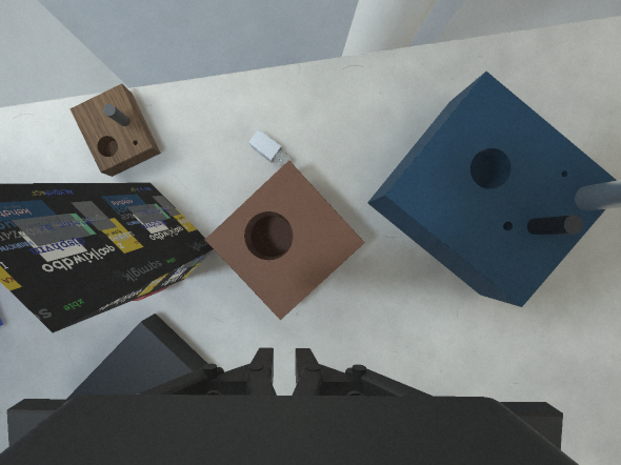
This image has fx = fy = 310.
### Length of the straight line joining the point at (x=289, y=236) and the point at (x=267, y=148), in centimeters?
9 cm

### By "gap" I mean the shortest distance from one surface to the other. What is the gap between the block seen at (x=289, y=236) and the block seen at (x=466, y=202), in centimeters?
4 cm

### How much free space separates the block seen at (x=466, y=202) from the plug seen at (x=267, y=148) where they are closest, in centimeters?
9 cm

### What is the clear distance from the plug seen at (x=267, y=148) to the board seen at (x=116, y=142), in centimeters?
9 cm

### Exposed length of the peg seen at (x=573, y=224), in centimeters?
3 cm

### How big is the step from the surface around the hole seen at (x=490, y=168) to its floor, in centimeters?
2 cm

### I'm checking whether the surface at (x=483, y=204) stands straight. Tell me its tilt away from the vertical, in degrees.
90 degrees

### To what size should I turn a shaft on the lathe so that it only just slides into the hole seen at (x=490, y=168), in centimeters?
3 cm

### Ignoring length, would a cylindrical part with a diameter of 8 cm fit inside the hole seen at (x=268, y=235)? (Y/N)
N

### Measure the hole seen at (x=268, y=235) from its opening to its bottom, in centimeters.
5 cm

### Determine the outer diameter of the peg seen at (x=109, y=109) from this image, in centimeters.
1 cm

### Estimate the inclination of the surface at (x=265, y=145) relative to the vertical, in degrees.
89 degrees

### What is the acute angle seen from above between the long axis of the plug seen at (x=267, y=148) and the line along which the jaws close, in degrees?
37 degrees

